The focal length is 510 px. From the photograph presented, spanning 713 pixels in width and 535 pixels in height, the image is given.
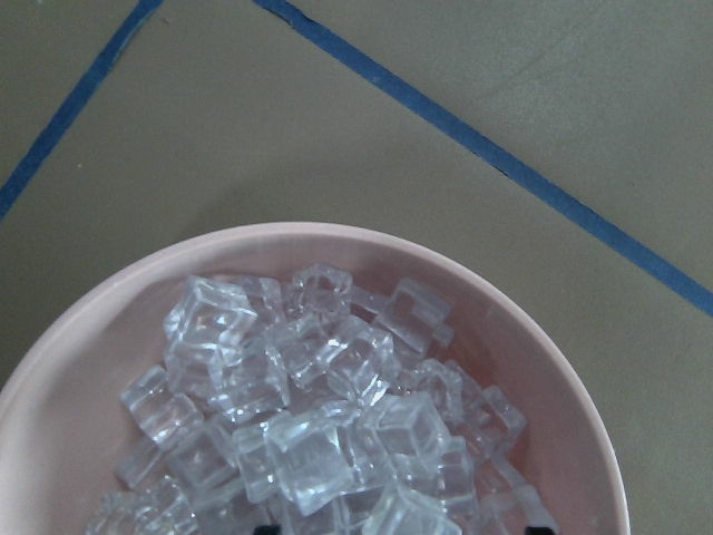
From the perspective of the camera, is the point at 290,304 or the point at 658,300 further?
the point at 658,300

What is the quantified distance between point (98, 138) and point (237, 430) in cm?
16.3

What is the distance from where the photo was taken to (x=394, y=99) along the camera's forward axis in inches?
10.12

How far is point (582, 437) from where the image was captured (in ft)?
0.54

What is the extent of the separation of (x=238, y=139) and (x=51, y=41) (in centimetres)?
10.6

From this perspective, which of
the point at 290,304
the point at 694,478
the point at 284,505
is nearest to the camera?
the point at 284,505

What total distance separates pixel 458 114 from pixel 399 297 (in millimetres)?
113

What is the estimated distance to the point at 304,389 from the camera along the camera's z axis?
19.1cm

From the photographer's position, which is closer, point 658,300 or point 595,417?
point 595,417

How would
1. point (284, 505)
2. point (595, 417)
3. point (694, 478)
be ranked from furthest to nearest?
point (694, 478)
point (284, 505)
point (595, 417)

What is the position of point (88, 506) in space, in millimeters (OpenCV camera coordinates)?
(-107, 96, 204)

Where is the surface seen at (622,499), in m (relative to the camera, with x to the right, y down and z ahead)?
(0.080, 0.071, 0.155)

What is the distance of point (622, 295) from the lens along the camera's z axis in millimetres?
256

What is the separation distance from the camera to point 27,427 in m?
0.17

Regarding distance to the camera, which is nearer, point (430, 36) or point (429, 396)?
point (429, 396)

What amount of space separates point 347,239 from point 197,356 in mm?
72

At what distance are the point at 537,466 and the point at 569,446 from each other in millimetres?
31

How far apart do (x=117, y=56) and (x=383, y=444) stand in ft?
0.73

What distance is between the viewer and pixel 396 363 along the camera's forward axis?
18.8cm

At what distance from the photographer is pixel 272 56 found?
0.843ft

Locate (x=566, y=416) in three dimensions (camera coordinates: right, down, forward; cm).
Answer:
(6.8, 4.9, 16.8)

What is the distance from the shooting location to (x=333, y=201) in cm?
25.5

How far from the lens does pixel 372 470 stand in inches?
6.96
